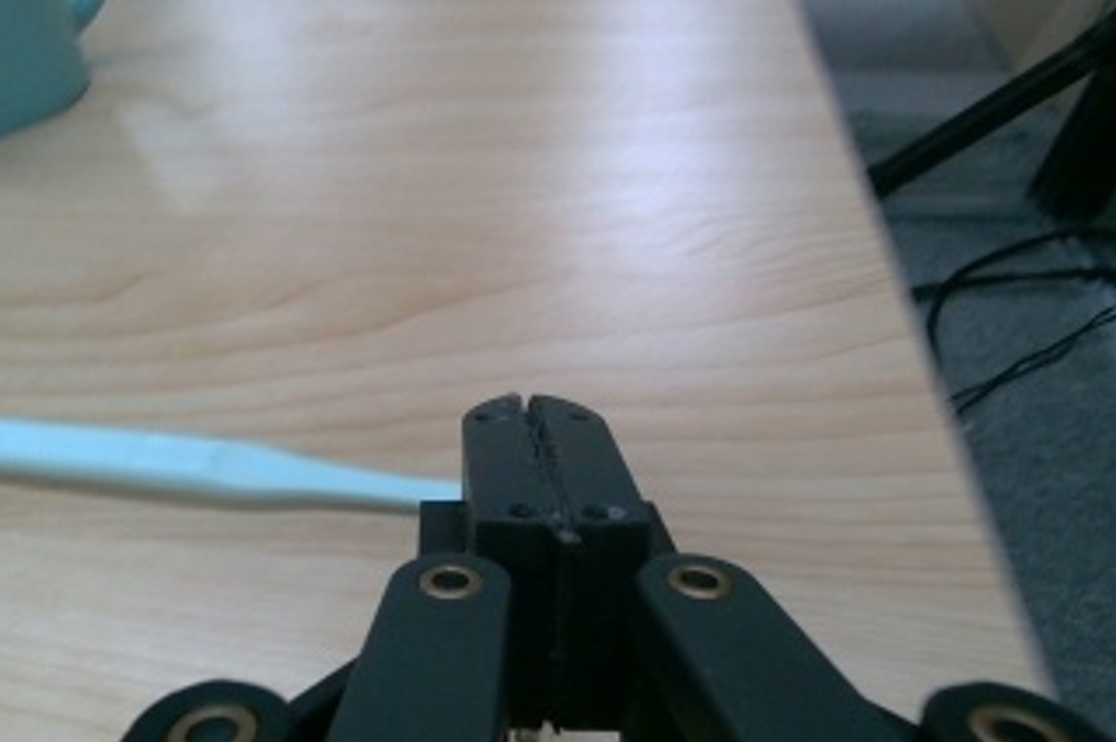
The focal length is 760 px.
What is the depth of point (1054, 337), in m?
1.02
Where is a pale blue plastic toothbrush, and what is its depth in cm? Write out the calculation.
Position in the image: (120, 460)
Edge pixels: (129, 495), (136, 432)
Size in the image = √((136 − 129)² + (495 − 432)²) = 63 px
True size ≈ 1.4 cm
Distance from the camera = focal length × true size ÷ size in the image = 760 × 1.4 ÷ 63 = 16.9 cm
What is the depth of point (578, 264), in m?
0.20
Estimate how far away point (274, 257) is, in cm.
21.5
